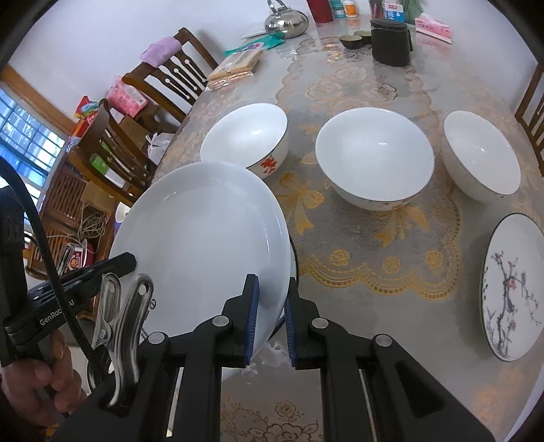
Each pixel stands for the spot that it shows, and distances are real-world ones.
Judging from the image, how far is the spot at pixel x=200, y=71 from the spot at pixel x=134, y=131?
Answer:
92.5 cm.
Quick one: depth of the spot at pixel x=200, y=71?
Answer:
76.4 cm.
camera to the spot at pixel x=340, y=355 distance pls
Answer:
6.0 cm.
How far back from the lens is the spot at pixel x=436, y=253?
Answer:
18.0 cm.
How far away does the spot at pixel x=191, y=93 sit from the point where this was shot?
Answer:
78.7 cm.
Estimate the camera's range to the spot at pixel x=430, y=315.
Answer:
16.1 cm.
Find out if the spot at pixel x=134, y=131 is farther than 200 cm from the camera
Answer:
No.
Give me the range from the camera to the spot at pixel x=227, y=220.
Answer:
15.4 cm.
